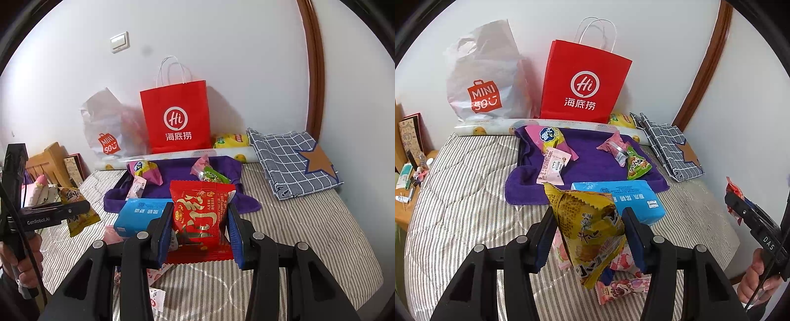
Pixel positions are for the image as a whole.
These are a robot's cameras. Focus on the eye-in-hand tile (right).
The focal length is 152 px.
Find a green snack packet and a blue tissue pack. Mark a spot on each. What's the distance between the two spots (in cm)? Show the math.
Green snack packet: at (635, 165), depth: about 34.5 cm
Blue tissue pack: at (624, 197), depth: about 23.7 cm
Offset across the image: about 7.6 cm
Depth offset = 34.5 - 23.7 = 10.8 cm
Total distance = sqrt(offset across the image^2 + depth offset^2) = sqrt(7.6^2 + 10.8^2) = 13.2 cm
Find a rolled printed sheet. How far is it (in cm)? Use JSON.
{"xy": [498, 127], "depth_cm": 33.4}
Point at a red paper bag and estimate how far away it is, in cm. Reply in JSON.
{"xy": [585, 84], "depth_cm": 38.4}
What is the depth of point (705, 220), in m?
0.34
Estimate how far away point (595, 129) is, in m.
0.44
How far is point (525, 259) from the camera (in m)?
0.07
